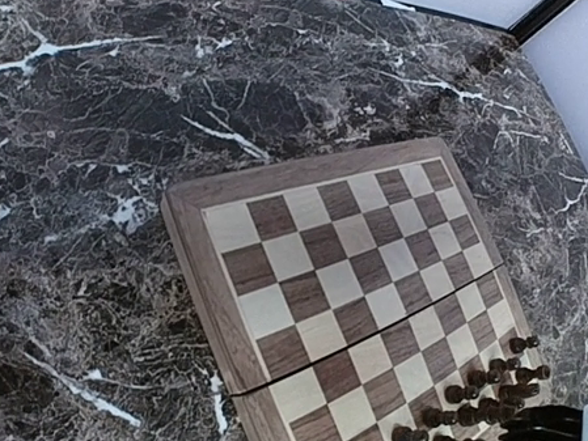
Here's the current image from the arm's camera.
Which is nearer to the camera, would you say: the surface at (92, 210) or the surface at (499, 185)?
the surface at (92, 210)

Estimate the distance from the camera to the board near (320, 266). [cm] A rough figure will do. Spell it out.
thirty-two centimetres

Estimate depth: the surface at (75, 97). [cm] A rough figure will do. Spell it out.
thirty-one centimetres

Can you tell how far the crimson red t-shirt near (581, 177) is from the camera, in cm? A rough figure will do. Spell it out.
no crimson red t-shirt visible

